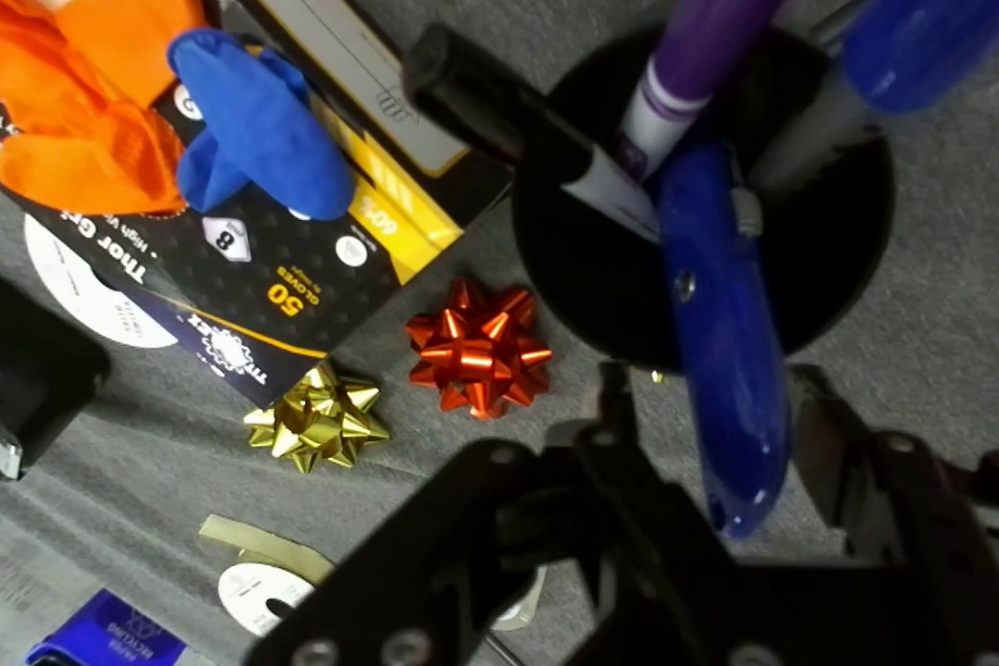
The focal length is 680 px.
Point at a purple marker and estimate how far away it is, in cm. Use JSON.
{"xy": [713, 29], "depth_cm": 10.6}
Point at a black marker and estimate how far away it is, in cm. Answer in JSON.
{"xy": [470, 93], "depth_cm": 10.9}
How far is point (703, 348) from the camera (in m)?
0.143
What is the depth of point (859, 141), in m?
0.119
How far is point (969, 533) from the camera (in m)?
0.094
